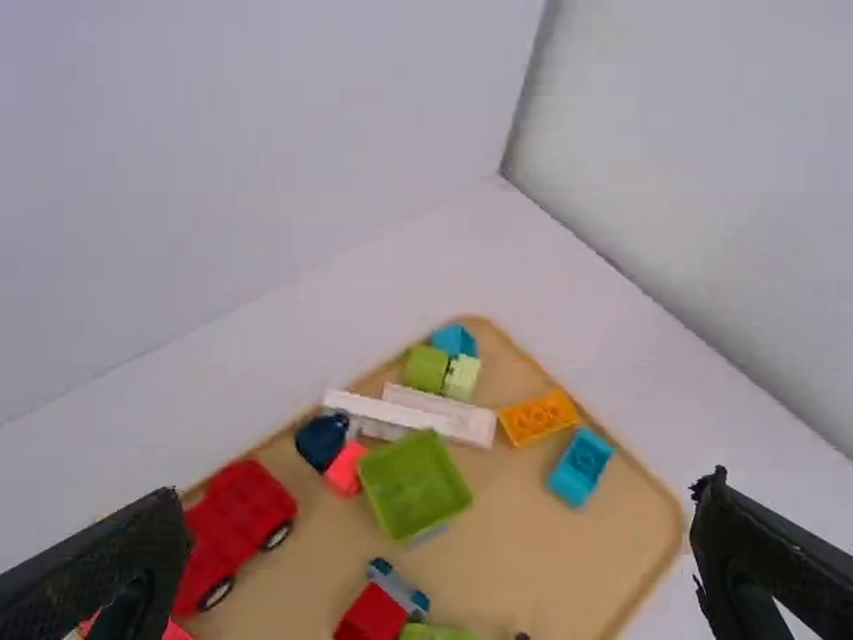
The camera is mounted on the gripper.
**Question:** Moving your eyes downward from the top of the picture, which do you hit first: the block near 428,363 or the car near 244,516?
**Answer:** The block

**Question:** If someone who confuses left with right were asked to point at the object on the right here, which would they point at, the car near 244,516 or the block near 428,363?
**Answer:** The car

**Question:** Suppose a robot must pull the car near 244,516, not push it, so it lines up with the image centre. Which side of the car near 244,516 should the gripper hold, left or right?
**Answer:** Right

